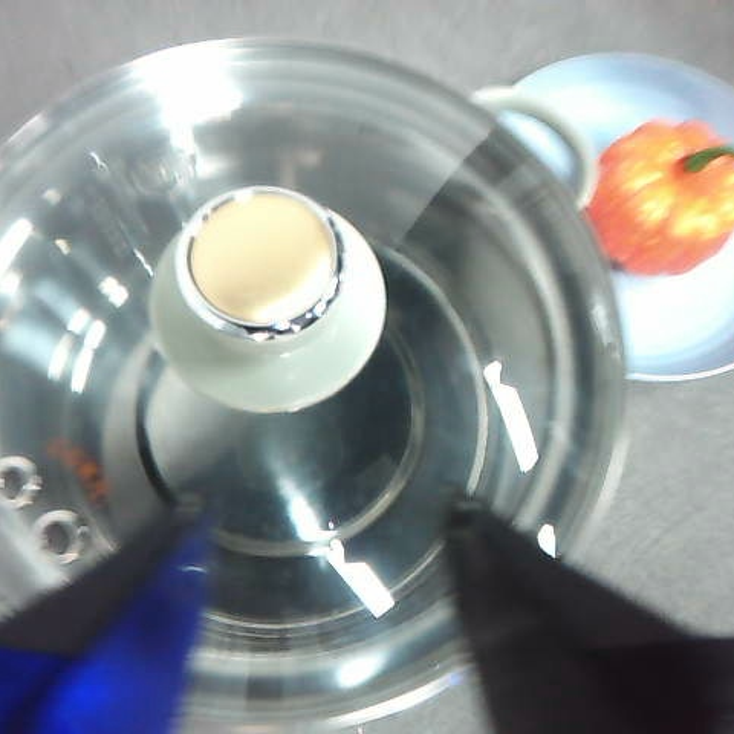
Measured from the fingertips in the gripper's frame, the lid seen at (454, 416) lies 5 centimetres right, 5 centimetres down and 15 centimetres forward.
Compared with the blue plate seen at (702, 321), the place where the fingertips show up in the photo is lower.
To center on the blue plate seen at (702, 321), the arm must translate right.
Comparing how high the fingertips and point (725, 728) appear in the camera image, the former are higher.
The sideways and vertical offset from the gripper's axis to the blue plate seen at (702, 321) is 20 centimetres right and 4 centimetres down.
